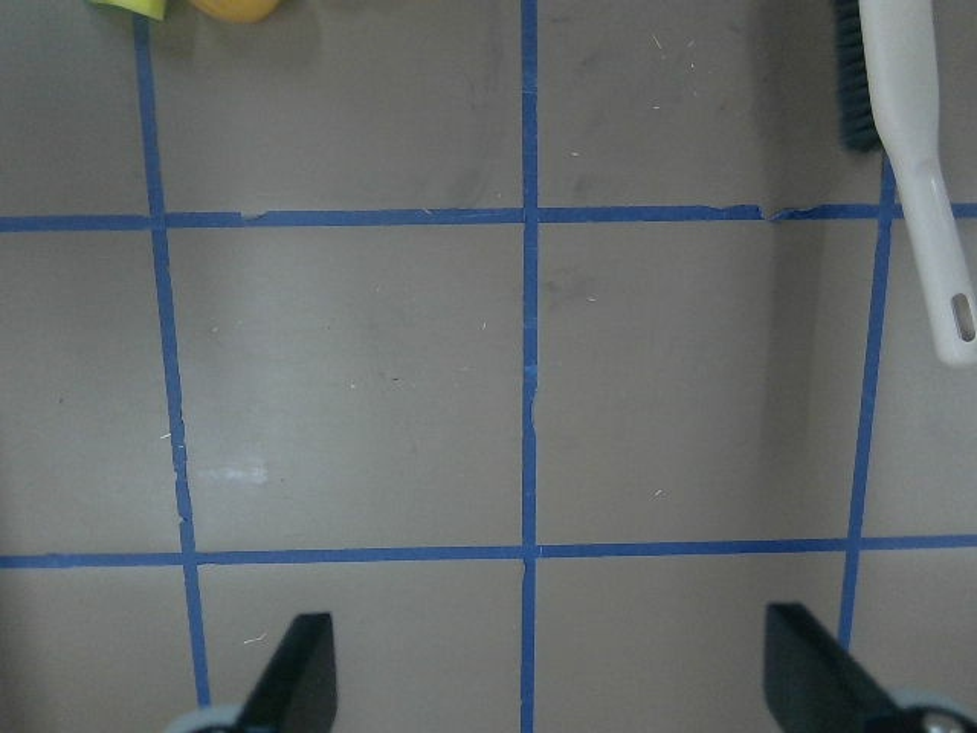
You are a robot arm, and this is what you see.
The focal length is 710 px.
Q1. How far must I push the gripper forward so the fingertips line up with the brush handle? If it isn't there, say not visible.
A1. 26.0 centimeters

